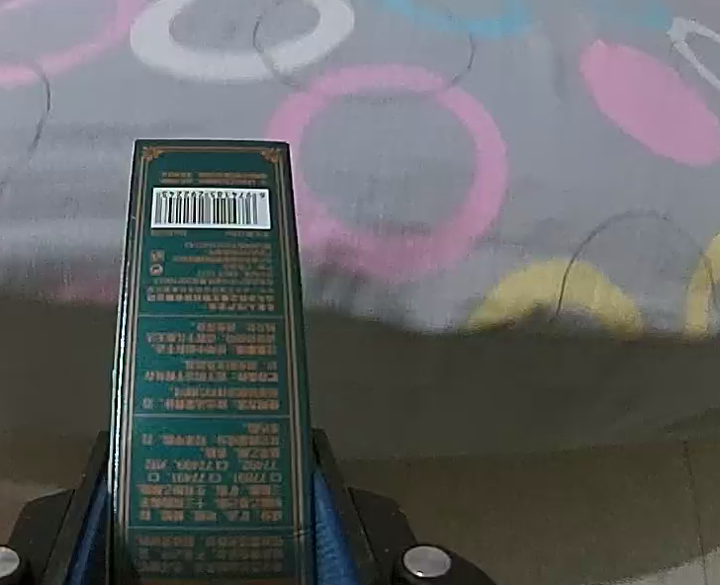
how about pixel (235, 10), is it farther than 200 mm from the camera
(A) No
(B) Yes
B
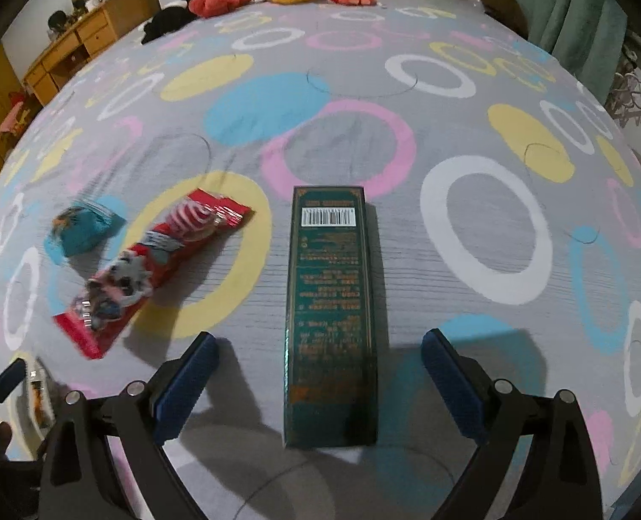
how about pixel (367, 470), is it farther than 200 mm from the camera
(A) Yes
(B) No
B
